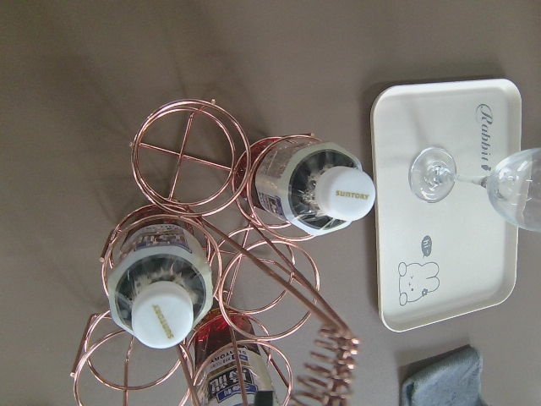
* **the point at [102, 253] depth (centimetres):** 38.5
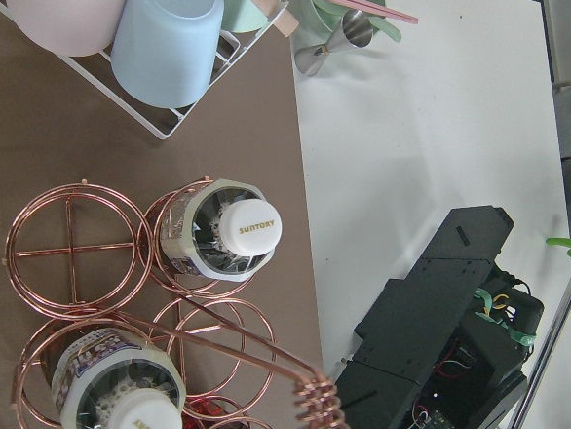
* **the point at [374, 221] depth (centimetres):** 68.0
